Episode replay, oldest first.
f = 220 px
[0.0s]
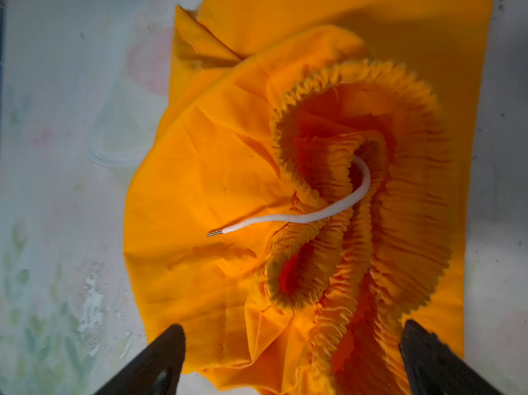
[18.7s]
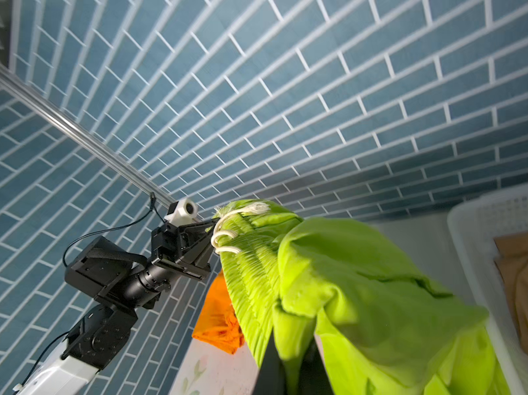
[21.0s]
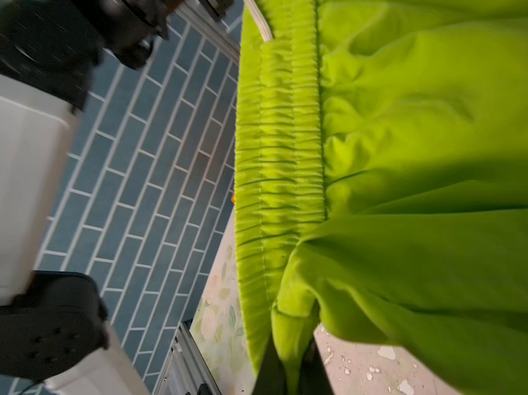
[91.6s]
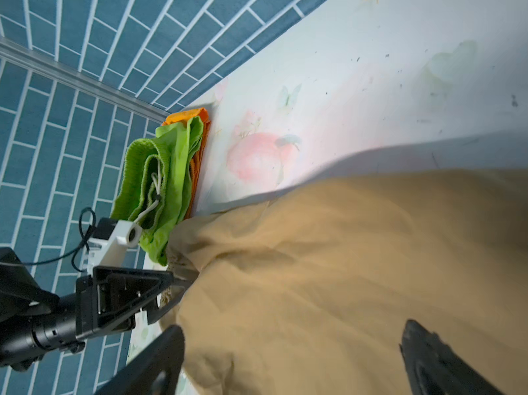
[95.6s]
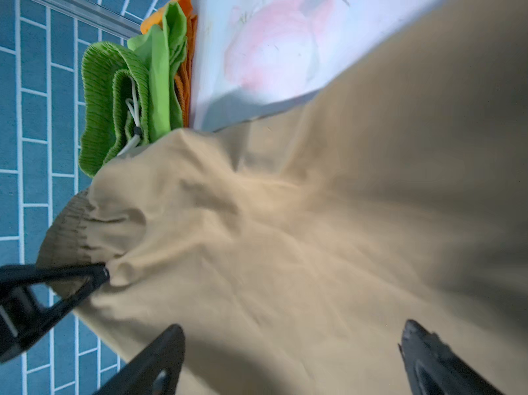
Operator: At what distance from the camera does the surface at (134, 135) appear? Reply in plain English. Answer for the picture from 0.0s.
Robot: The scene depth at the surface at (134, 135) is 321 mm.
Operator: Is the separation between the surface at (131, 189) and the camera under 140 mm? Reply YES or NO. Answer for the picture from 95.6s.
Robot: NO
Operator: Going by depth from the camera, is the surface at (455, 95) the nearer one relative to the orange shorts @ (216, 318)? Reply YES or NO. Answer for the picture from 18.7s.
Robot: YES
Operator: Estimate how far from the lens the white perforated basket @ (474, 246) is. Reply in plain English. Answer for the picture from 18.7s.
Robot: Looking through the camera, the white perforated basket @ (474, 246) is about 406 mm away.
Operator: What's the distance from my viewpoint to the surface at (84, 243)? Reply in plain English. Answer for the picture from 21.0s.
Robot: The image puts the surface at (84, 243) at a depth of 524 mm.
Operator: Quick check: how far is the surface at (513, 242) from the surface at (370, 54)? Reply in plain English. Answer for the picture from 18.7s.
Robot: Measured in 3D, the distance from the surface at (513, 242) to the surface at (370, 54) is 413 mm.
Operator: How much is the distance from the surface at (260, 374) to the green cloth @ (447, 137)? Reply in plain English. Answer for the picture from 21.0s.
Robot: Measured point to point, the surface at (260, 374) and the green cloth @ (447, 137) are 131 mm apart.
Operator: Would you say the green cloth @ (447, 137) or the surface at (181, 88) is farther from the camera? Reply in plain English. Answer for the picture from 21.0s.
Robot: Of the green cloth @ (447, 137) and the surface at (181, 88), the more remote from the camera is the surface at (181, 88).
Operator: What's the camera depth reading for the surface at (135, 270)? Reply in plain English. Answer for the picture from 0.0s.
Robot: The estimated depth of the surface at (135, 270) from the camera is 221 mm.
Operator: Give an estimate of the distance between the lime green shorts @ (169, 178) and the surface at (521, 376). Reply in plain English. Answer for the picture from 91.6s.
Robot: The distance of the lime green shorts @ (169, 178) from the surface at (521, 376) is about 506 mm.
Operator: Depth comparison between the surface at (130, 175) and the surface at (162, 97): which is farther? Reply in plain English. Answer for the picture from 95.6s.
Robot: Of the pair the surface at (130, 175) and the surface at (162, 97), the one farther out is the surface at (162, 97).
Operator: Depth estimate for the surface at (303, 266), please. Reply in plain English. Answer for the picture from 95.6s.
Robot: The surface at (303, 266) has a depth from the camera of 157 mm.
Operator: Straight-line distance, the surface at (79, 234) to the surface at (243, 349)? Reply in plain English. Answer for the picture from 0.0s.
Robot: As the crow flies, the surface at (79, 234) to the surface at (243, 349) is 338 mm.
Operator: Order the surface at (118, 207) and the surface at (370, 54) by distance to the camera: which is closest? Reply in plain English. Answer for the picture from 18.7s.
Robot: Of the surface at (118, 207) and the surface at (370, 54), the lower depth value goes to the surface at (370, 54).
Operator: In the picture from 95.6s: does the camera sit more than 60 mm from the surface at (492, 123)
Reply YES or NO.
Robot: YES
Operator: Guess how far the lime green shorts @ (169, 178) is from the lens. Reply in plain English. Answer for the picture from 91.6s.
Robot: In camera coordinates, the lime green shorts @ (169, 178) have a depth of 465 mm.
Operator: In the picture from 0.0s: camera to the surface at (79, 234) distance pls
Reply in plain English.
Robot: The camera sees the surface at (79, 234) at a depth of 374 mm.
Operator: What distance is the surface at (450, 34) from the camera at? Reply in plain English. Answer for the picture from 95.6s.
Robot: In camera coordinates, the surface at (450, 34) has a depth of 108 mm.
